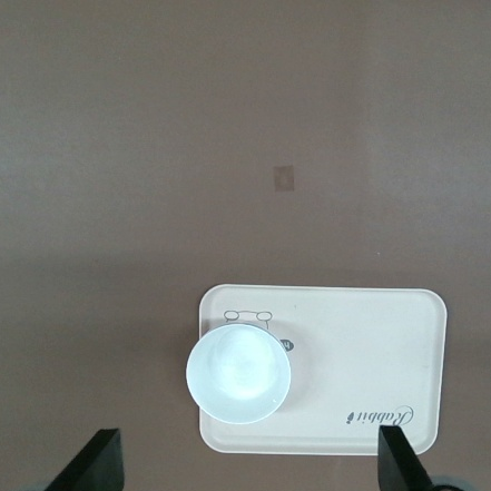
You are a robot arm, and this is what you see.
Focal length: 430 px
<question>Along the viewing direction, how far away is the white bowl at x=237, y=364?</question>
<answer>53.0 cm</answer>
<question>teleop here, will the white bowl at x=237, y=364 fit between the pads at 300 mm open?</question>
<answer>yes</answer>
